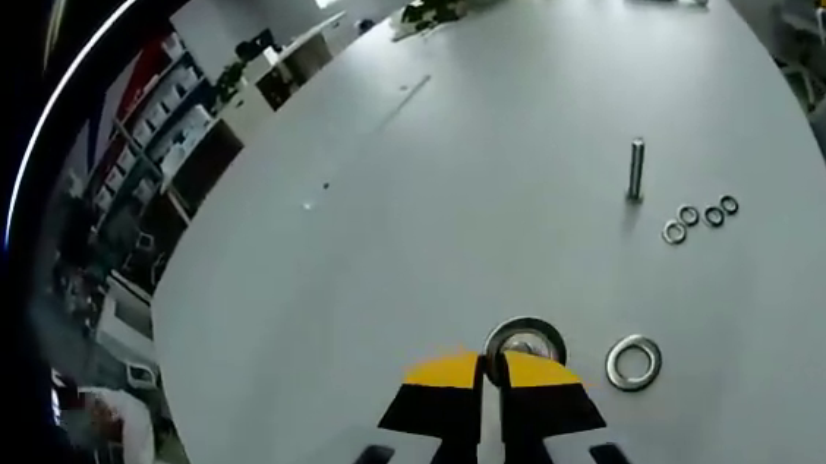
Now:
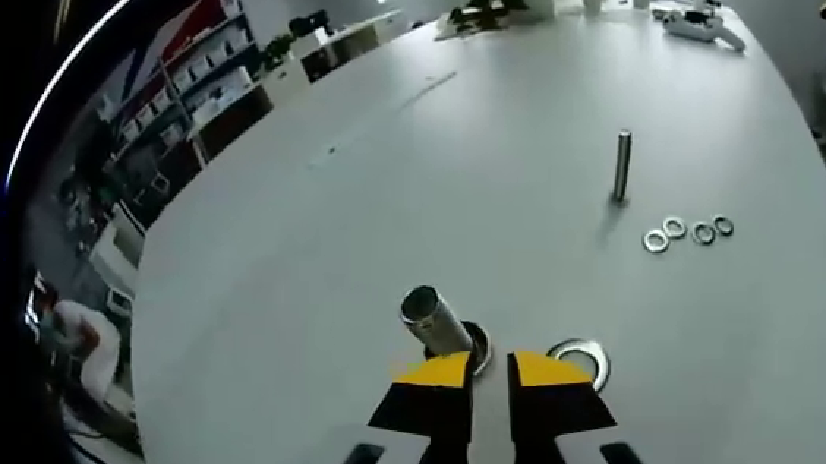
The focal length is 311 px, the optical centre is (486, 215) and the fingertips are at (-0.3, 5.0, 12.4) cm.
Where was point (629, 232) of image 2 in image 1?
[648, 226]
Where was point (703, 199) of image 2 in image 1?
[706, 180]
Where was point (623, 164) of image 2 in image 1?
[637, 167]
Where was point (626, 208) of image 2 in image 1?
[641, 204]
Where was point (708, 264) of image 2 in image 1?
[722, 247]
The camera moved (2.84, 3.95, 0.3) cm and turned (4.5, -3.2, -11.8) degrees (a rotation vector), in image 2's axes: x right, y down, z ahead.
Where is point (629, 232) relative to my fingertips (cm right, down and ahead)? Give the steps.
Same point in image 1: (648, 226)
Lens distortion: too large to triangulate
Estimated depth: about 20.0 cm
Right of the camera: about 9.9 cm
Down from the camera: about 1.2 cm
From the fingertips = (right, down, depth) - fingertips = (9.9, 1.2, 20.0) - (-0.3, 5.0, 12.4) = (10.2, -3.8, 7.6) cm
Is that point where the fingertips would close? no
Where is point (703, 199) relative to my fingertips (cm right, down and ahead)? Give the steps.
Same point in image 1: (706, 180)
Lens distortion: too large to triangulate
Estimated depth: about 20.3 cm
Right of the camera: about 17.3 cm
Down from the camera: about -1.2 cm
From the fingertips = (right, down, depth) - fingertips = (17.3, -1.2, 20.3) - (-0.3, 5.0, 12.4) = (17.6, -6.2, 7.9) cm
Is that point where the fingertips would close? no
